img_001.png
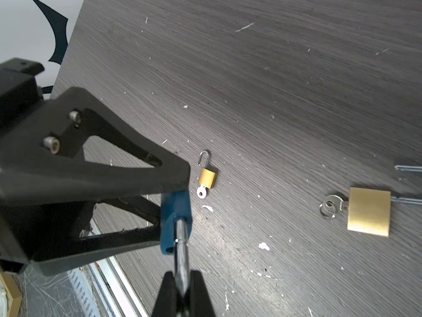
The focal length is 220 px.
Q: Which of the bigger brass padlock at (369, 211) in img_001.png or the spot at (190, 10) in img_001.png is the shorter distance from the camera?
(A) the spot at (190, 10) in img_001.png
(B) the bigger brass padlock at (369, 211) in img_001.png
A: (B)
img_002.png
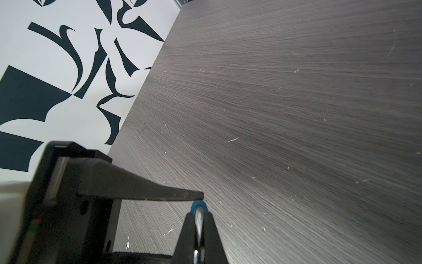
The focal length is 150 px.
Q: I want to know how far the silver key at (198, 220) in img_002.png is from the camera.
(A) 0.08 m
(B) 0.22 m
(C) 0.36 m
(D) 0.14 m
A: (A)
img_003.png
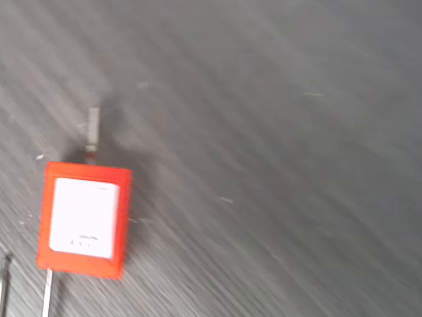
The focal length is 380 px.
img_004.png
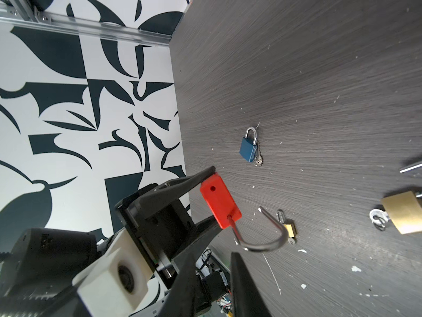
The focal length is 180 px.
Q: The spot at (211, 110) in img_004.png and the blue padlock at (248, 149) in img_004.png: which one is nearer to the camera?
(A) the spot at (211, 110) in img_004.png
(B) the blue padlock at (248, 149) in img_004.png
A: (B)
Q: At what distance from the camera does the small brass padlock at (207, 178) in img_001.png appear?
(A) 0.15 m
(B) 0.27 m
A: (B)
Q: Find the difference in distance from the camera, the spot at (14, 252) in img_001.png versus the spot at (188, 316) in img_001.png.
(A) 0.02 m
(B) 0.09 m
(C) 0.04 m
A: (A)
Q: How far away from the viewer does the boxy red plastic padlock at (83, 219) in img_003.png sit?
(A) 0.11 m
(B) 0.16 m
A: (B)
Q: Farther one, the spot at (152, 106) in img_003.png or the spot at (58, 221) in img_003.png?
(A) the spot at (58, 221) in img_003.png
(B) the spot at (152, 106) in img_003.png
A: (B)
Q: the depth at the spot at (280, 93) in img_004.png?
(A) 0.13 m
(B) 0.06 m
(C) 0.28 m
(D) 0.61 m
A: (C)
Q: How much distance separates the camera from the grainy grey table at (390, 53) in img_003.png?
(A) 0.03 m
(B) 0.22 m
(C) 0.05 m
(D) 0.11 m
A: (B)
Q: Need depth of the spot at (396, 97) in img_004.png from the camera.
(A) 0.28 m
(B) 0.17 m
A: (B)
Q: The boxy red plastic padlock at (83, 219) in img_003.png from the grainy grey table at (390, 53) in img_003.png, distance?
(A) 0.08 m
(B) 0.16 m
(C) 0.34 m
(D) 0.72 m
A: (B)
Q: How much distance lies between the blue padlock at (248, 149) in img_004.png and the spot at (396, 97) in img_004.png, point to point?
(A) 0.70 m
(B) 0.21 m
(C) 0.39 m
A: (B)
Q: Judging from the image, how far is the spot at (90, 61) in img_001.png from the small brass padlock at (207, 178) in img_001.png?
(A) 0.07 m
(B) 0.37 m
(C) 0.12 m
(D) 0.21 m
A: (B)
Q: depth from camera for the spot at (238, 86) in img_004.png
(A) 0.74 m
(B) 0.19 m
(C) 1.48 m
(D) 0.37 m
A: (D)
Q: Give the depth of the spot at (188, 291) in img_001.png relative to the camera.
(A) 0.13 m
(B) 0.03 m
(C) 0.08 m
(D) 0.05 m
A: (C)
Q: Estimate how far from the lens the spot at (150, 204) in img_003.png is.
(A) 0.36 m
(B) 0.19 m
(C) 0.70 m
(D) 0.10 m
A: (B)
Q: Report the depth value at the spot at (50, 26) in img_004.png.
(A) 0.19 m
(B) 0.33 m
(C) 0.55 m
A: (C)
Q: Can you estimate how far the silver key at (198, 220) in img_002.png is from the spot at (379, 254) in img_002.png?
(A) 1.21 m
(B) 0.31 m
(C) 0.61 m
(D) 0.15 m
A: (D)
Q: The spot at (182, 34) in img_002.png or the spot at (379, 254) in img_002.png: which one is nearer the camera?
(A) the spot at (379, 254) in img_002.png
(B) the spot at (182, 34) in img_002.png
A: (A)
